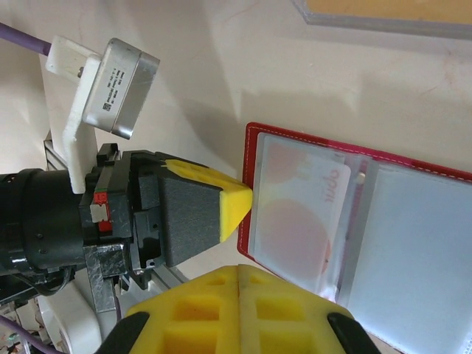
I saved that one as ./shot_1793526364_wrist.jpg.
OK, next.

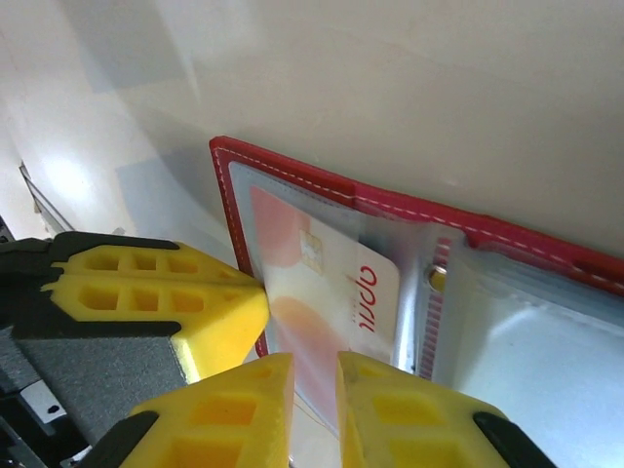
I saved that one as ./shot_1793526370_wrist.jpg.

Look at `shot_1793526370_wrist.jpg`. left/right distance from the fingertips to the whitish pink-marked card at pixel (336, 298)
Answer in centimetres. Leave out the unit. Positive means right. +0.6
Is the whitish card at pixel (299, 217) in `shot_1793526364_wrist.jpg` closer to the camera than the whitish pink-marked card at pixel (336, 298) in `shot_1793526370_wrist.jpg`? No
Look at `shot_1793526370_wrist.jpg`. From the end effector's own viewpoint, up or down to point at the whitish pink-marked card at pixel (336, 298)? up
